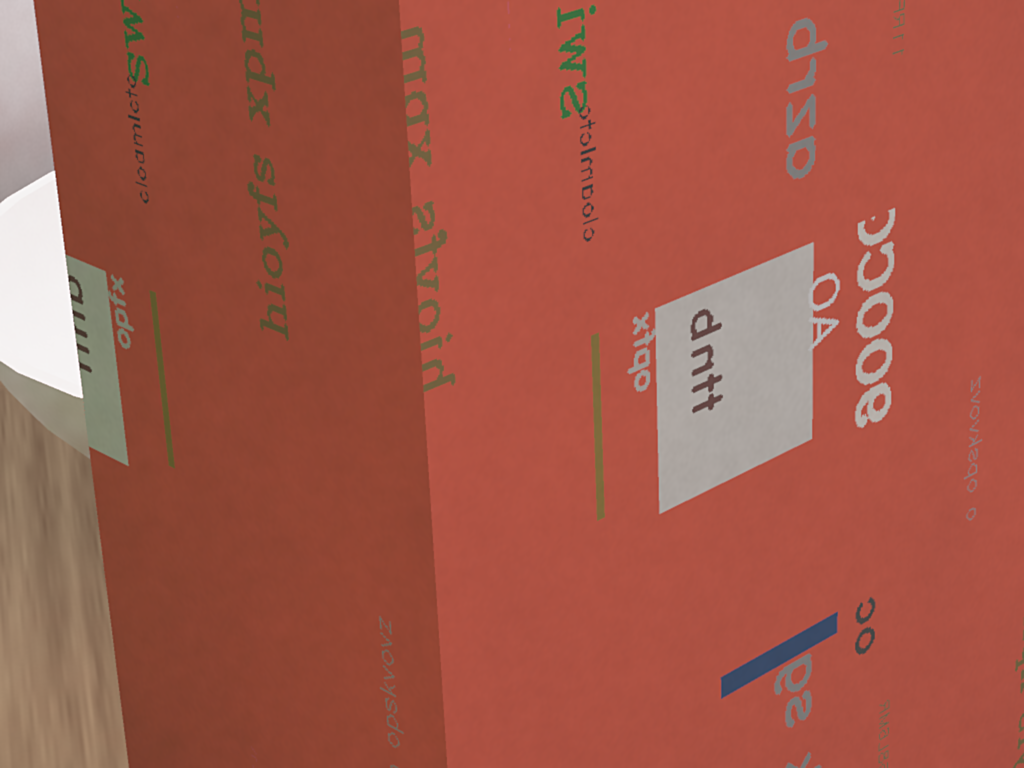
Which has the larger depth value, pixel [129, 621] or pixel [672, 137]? pixel [129, 621]
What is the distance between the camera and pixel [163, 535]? 260 millimeters
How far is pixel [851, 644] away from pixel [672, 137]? 71 millimeters
